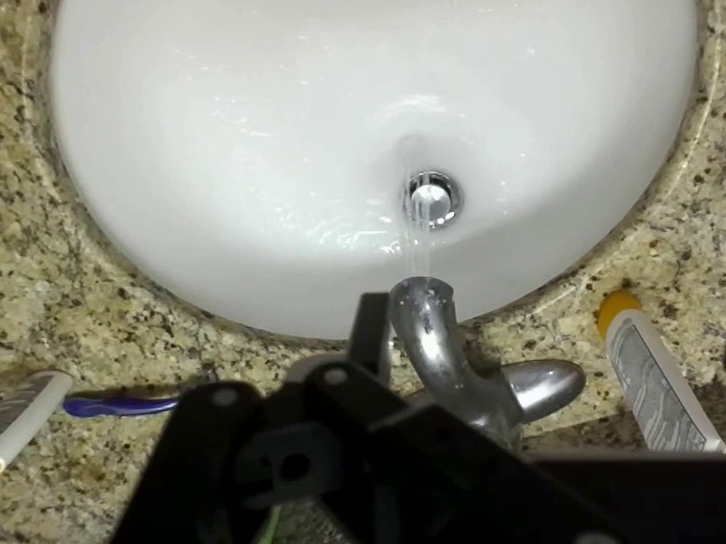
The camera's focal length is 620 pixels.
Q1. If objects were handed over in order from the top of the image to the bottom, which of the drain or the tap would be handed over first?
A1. the drain

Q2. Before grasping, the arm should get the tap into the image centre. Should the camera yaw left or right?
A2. right

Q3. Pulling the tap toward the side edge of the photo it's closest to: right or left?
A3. right

